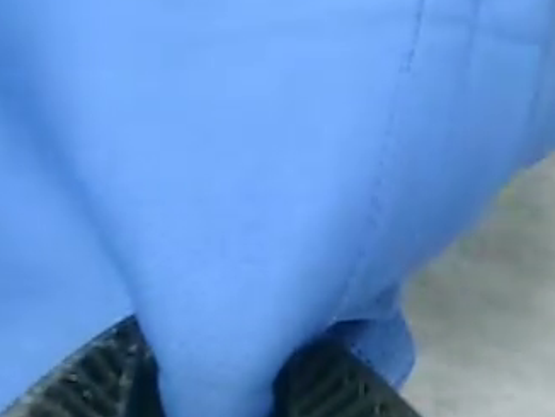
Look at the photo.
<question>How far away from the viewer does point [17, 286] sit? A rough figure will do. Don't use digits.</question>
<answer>One hundred ninety-two millimetres</answer>
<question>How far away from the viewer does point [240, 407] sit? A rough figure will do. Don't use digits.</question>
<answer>One hundred seventeen millimetres</answer>
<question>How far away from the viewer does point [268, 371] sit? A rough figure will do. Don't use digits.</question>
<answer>One hundred fifteen millimetres</answer>
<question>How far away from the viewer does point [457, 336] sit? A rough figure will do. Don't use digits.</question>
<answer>Two hundred five millimetres</answer>
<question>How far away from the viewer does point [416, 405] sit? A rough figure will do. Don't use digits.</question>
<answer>Two hundred six millimetres</answer>
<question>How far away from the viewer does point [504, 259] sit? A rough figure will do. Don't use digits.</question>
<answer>Two hundred four millimetres</answer>
